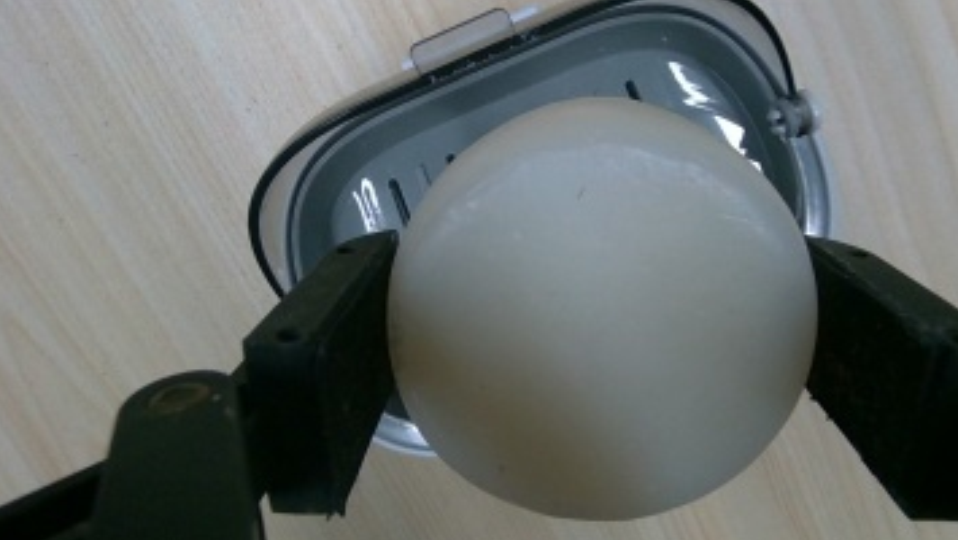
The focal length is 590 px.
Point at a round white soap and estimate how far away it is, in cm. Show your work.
Location: (605, 309)
Opposite edges: (449, 463), (747, 165)
Size in pixels = √((747 − 449)² + (463 − 165)²) = 421 px
True size ≈ 6.1 cm
Depth = focal length × true size / size in pixels = 590 × 6.1 / 421 = 8.5 cm
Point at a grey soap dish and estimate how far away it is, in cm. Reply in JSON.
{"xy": [335, 190], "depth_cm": 14.9}
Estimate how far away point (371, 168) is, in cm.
15.2
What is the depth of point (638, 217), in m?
0.076
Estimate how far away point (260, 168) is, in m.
0.177
